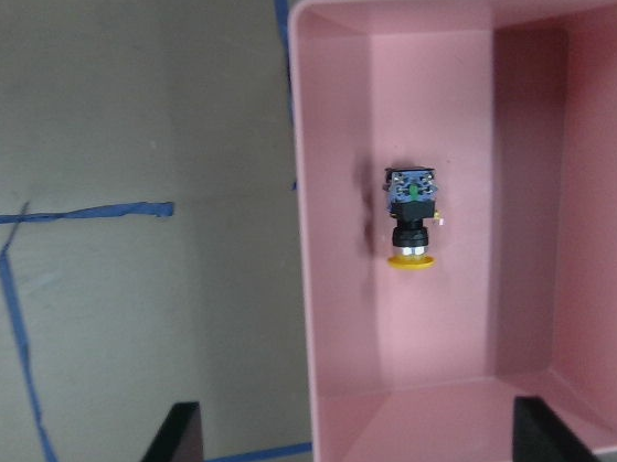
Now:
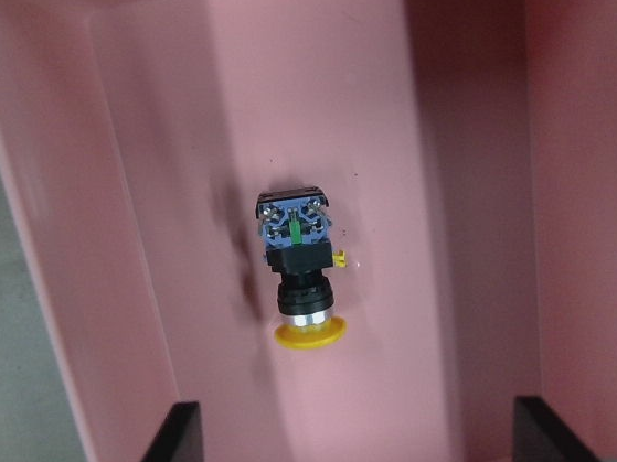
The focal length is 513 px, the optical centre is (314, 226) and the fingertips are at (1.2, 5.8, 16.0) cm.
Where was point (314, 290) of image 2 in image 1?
[419, 232]
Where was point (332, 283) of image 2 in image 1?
[429, 231]
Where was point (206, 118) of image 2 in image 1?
[359, 116]
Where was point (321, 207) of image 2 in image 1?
[430, 179]
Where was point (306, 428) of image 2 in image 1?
[391, 335]
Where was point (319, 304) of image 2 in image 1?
[421, 242]
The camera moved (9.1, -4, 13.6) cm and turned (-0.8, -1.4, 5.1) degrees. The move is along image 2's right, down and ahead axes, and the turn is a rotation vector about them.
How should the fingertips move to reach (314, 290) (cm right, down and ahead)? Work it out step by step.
In image 1: (419, 232)
Lens distortion: small
Corrected for the turn = (419, 232) rotated by (0.8, 1.4, -5.1) degrees = (432, 215)
Parallax in x = 432 − 314 = 118 px
Pixels from centre = 432 − 314 = 118 px
Depth = (focal length × move right − pixels from centre × move ahead) / parallax = (513 × 9.1 − 118 × 13.6) / 118 = (4668.3 − 1604.8) / 118 = 3063.5 / 118 = 26.0 cm
Right of the camera = (x − centre x) × depth / focal length = (314 − 314) × 26.0 / 513 = 0.0 cm
Down from the camera = (y − centre y) × depth / focal length = (290 − 226) × 26.0 / 513 = 3.2 cm
From the fingertips = (right, down, depth) − fingertips = (0.0, 3.2, 26.0) − (1.2, 5.8, 16.0) = (-1.2, -2.6, 10.0) cm
Between the fingers? no
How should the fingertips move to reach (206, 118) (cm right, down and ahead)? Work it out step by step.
In image 1: (359, 116)
Lens distortion: small
Corrected for the turn = (359, 116) rotated by (0.8, 1.4, -5.1) degrees = (361, 104)
Parallax in x = 361 − 206 = 155 px
Pixels from centre = 361 − 314 = 47 px
Depth = (focal length × move right − pixels from centre × move ahead) / parallax = (513 × 9.1 − 47 × 13.6) / 155 = (4668.3 − 639.2) / 155 = 4029.1 / 155 = 26.0 cm
Right of the camera = (x − centre x) × depth / focal length = (206 − 314) × 26.0 / 513 = -5.5 cm
Down from the camera = (y − centre y) × depth / focal length = (118 − 226) × 26.0 / 513 = -5.5 cm
From the fingertips = (right, down, depth) − fingertips = (-5.5, -5.5, 26.0) − (1.2, 5.8, 16.0) = (-6.7, -11.3, 10.0) cm
Between the fingers? no
